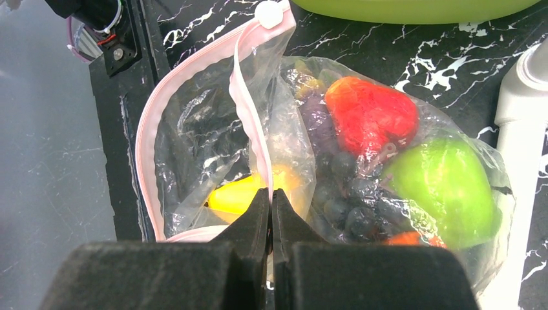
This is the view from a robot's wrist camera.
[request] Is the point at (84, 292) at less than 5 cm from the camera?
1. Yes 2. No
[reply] 1
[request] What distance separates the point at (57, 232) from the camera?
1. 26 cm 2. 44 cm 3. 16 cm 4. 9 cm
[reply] 2
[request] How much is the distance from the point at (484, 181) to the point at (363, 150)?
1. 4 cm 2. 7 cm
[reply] 2
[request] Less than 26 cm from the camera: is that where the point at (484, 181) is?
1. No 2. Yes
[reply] 2
